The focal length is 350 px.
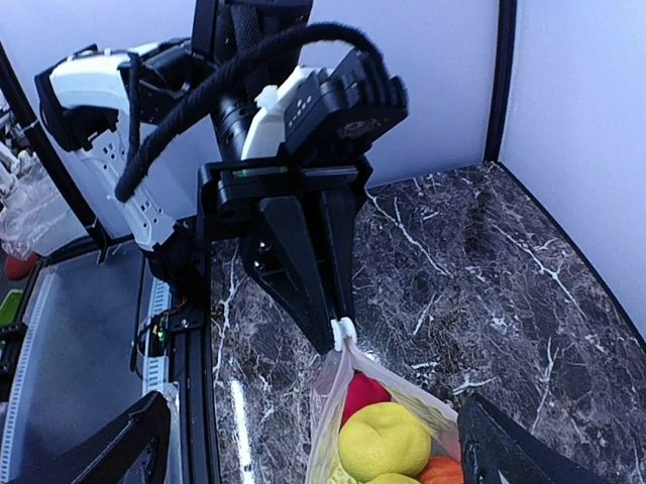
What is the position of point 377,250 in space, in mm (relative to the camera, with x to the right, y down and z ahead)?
(117, 15, 631)

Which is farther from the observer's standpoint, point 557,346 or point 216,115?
point 557,346

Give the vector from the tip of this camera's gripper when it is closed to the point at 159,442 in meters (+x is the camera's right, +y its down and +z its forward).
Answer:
(-0.046, 0.008, -0.009)

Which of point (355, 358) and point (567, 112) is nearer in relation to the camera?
point (355, 358)

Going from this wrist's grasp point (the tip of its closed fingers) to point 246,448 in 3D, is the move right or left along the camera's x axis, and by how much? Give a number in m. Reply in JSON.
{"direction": "left", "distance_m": 0.093}

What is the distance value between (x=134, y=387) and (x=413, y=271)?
0.521 meters

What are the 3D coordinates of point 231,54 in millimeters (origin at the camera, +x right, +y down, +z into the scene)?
(-49, -111, 181)

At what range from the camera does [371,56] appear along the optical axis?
0.356 ft

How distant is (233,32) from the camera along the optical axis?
0.170 meters

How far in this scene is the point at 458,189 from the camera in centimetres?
71.5

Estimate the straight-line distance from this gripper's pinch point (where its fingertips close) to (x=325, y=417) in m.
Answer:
0.065

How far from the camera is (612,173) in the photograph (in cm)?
43.8

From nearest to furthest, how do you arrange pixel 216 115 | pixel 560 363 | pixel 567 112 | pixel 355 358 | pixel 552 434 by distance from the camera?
pixel 355 358
pixel 216 115
pixel 552 434
pixel 560 363
pixel 567 112

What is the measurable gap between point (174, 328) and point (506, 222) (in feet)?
2.194

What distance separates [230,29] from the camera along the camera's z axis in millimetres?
169

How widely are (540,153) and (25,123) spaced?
3.529 feet

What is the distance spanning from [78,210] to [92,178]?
86 millimetres

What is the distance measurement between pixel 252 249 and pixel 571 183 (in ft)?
2.190

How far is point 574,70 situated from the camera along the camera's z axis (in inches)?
17.74

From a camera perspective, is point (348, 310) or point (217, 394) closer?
point (348, 310)

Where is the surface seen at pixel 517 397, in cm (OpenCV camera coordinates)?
(29.0, 22.1, 39.9)

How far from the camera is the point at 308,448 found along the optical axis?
408 millimetres

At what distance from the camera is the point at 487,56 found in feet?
2.064

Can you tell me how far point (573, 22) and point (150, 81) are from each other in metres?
0.669

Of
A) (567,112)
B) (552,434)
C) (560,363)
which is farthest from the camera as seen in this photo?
(567,112)

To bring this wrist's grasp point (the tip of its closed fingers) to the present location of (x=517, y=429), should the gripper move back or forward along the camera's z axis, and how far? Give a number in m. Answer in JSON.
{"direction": "back", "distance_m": 0.026}

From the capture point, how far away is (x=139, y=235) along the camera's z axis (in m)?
0.489
